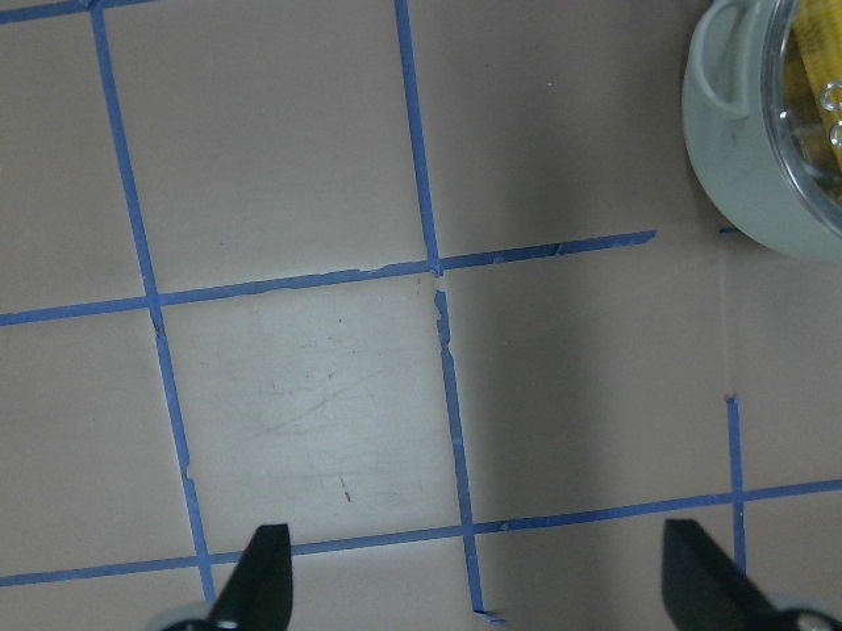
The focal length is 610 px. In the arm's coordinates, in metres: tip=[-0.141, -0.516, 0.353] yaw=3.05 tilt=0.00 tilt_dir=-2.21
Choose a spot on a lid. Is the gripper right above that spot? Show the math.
Lid: at (803, 46)
Spot straight below the gripper: (441, 339)
Gap right in the picture ≈ 0.247 m
Gap up in the picture ≈ 0.206 m
Picture right, in the arm's axes = (cos(yaw), sin(yaw)) = (cos(3.05), sin(3.05)) = (-0.996, 0.091)
Picture up, in the arm's axes = (-sin(yaw), cos(yaw)) = (-0.091, -0.996)
Move = gap right · picture right + gap up · picture up = 0.247 · (-0.996, 0.091) + 0.206 · (-0.091, -0.996) = (-0.265, -0.183) m
Goal = tip + move = (-0.141, -0.516) + (-0.265, -0.183) = (-0.406, -0.699) m
Length of the move = √((-0.265)² + (-0.183)²) = 0.322 m
Lined up (within 0.02 m)? 0.322 ≥ 0.02, so no
